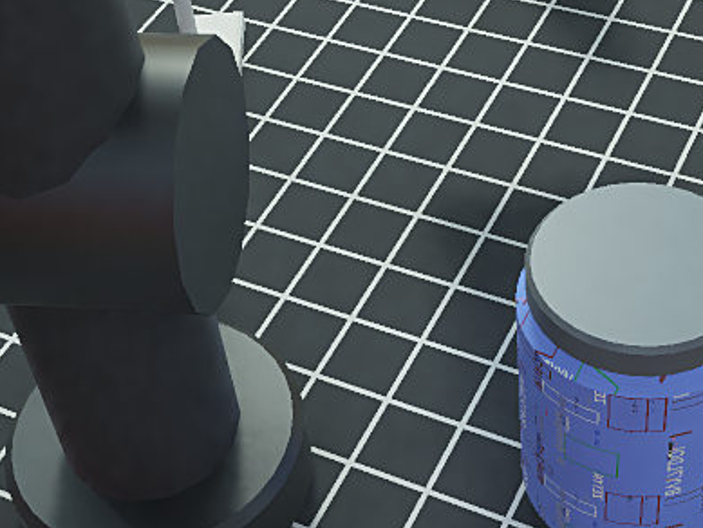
Prompt: What's the depth to the jar located at [637, 369] (cm)?
Response: about 47.2 centimetres

Prompt: Camera-to-spot at [138, 375] range (cm)?
Response: about 50.4 centimetres

Prompt: Is it the case that the spot at [595, 111] lies farther from the camera than the spot at [313, 396]? (yes/no)
Response: yes

Prompt: Estimate the distance between the camera and the spot at [615, 324]. (Unit: cm)
Response: about 47.3 centimetres

Prompt: Tell me the distance between the spot at [293, 436] and the jar located at [637, 369]. (Unit: cm)
Response: about 15.4 centimetres

Prompt: 40 centimetres: is the spot at [293, 436] farther than that from the camera? (yes/no)
Response: yes

